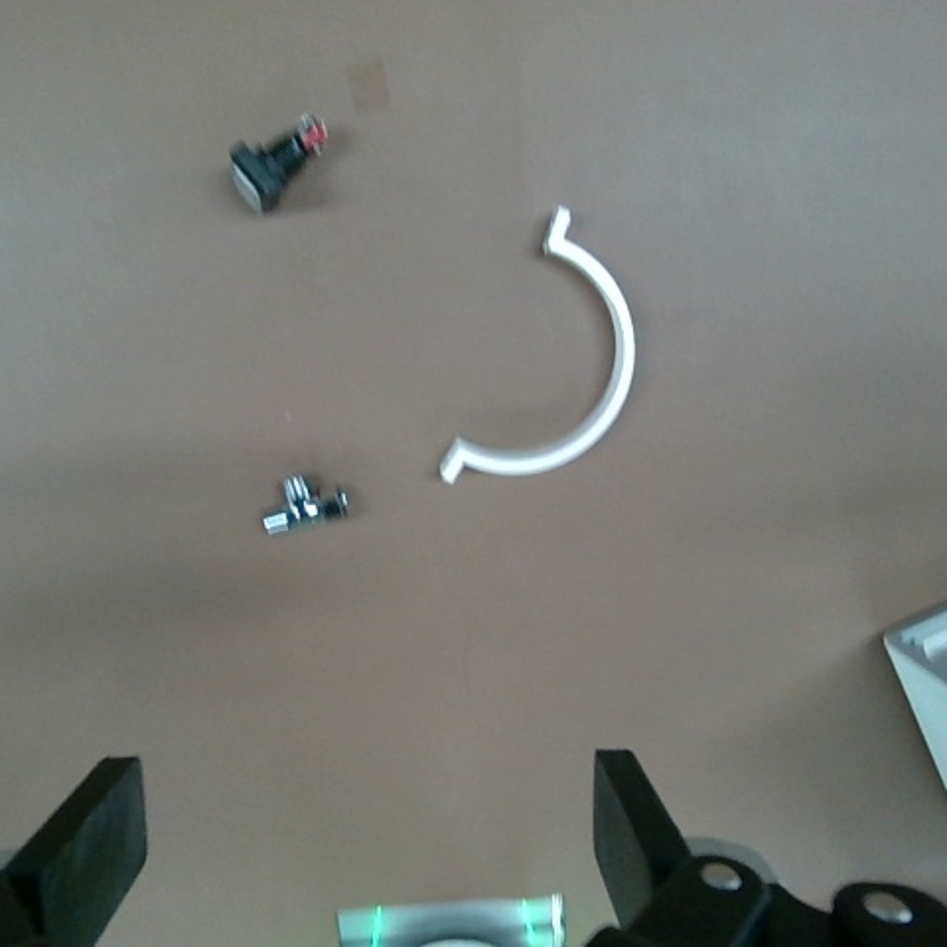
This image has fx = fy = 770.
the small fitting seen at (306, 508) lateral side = Left.
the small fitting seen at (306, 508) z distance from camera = 541 millimeters.
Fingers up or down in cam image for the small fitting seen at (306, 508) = Up.
